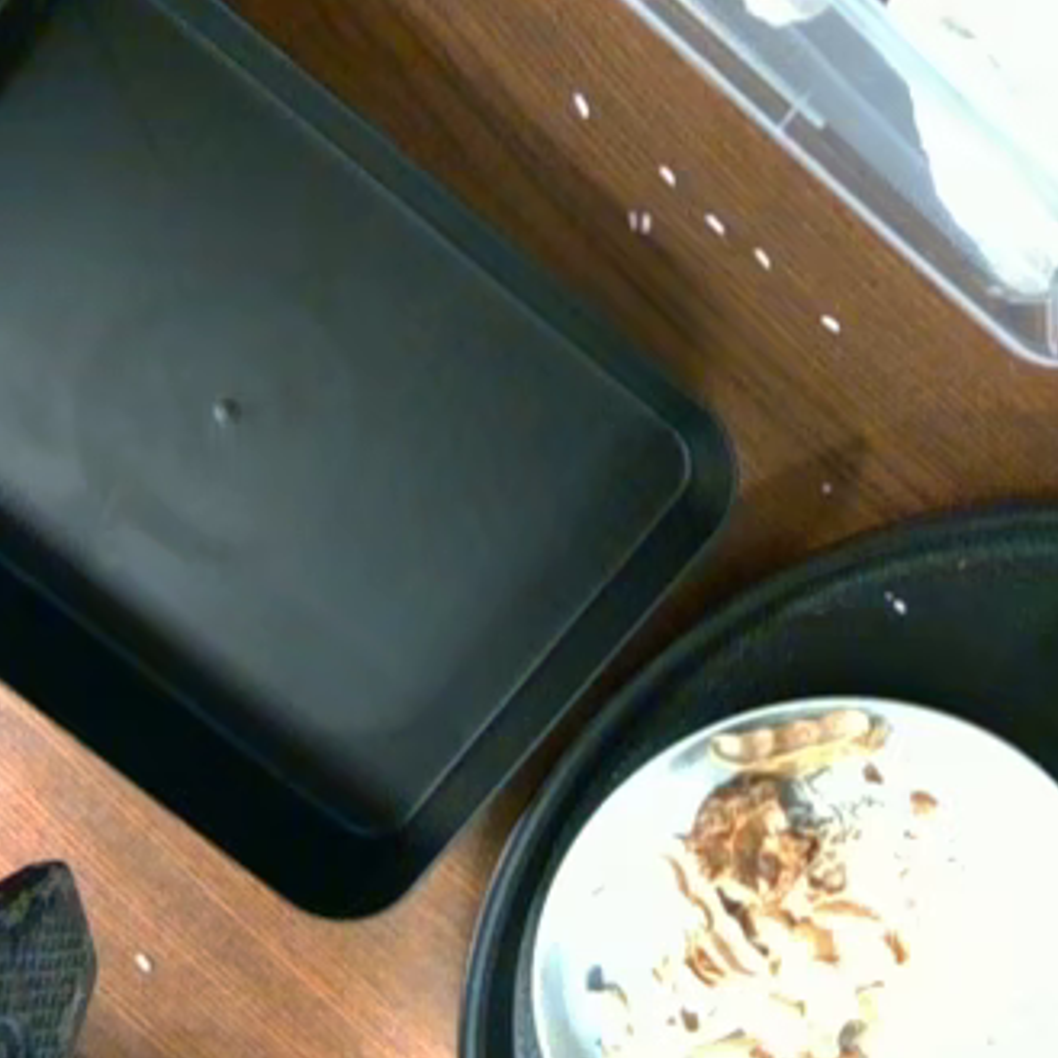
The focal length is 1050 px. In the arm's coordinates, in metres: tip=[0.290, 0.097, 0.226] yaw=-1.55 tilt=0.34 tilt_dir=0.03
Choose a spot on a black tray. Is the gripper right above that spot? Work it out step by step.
Black tray: pixel (75, 319)
Going straight down, the gripper lands at: (603, 568)
Offset right in the image: about -0.164 m
Offset up in the image: about 0.076 m
Image right, in the arm's axes = (cos(yaw), sin(yaw)) = (cos(-1.55), sin(-1.55)) = (0.021, -1.000)
Image up, in the arm's axes = (-sin(yaw), cos(yaw)) = (1.000, 0.021)
Move = offset right * image right + offset up * image up = -0.164 * (0.021, -1.000) + 0.076 * (1.000, 0.021) = (0.073, 0.166) m
Target = tip + move = (0.290, 0.097) + (0.073, 0.166) = (0.363, 0.263) m
Distance to move = sqrt(0.073^2 + 0.166^2) = 0.181 m
Lined up (within 0.02 m)? 0.181 >= 0.02, so no
